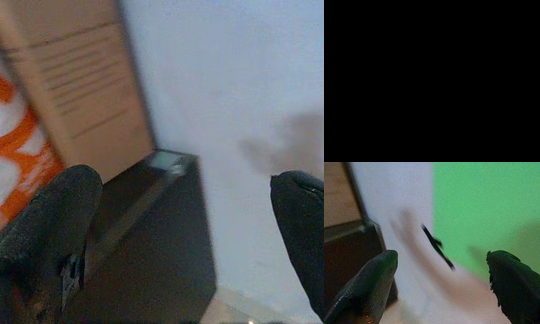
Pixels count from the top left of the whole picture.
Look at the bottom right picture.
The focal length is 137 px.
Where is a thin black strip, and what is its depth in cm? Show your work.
Pixel: (436, 246)
Endpoints: (423, 223), (453, 269)
Span in the image = √((453 - 423)² + (269 - 223)²) = 55 px
Real span ≈ 13.1 cm
Distance from the camera = focal length · real span / span in the image = 137 · 13.1 / 55 = 32.6 cm
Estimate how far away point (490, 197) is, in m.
0.182
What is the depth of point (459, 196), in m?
0.219
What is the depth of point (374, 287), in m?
0.063
